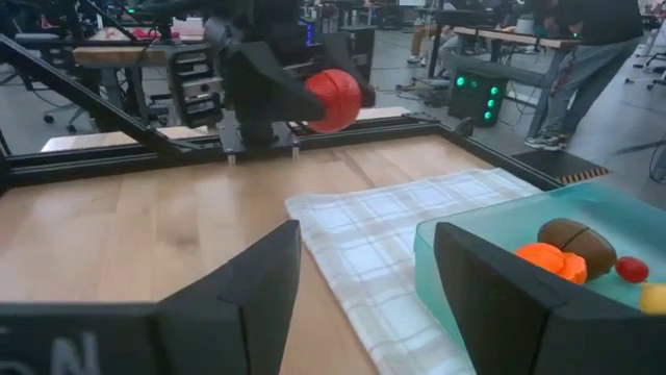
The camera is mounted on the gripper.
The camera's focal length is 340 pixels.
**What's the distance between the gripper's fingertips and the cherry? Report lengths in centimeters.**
Distance is 35.9cm.

